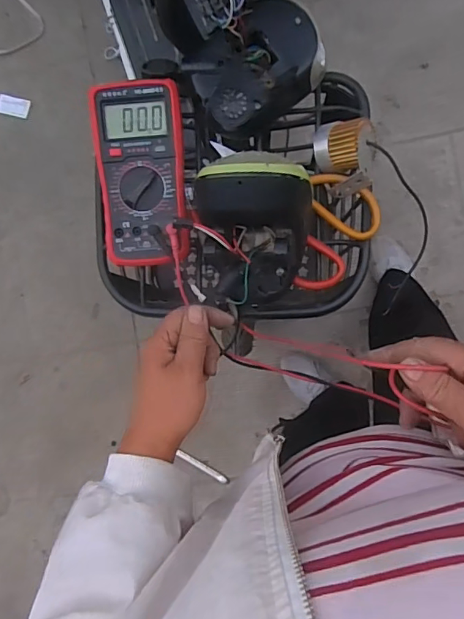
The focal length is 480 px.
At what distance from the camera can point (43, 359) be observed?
4.538 ft

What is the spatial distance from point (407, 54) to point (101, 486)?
131.1 centimetres

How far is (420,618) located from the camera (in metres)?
0.175

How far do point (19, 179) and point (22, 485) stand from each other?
90.1 cm

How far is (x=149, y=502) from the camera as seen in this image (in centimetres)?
33.5

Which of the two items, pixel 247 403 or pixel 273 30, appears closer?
pixel 273 30

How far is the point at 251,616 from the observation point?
0.626 feet

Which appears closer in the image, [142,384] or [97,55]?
[142,384]

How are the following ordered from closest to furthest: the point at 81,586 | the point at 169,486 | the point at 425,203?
the point at 81,586 → the point at 169,486 → the point at 425,203

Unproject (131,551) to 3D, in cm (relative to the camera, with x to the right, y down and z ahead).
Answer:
(-6.4, 15.4, 30.8)

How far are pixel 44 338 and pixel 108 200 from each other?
0.999 m

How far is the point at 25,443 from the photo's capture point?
141.4cm

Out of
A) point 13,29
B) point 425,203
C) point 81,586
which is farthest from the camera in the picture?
point 13,29

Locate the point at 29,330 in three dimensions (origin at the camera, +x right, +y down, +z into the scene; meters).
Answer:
(-0.582, 0.059, 1.390)

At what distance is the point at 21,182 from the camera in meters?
1.420

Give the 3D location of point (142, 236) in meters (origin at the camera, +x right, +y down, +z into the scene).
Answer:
(-0.094, -0.076, 0.505)

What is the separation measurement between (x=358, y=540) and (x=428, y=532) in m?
0.030

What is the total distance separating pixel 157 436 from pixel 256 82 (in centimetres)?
35.7

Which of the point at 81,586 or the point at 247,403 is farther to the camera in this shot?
the point at 247,403

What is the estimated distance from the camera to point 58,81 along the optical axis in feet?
4.584

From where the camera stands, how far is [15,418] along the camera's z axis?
141.0cm

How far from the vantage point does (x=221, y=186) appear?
458 mm

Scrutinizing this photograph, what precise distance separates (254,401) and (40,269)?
72.5 cm
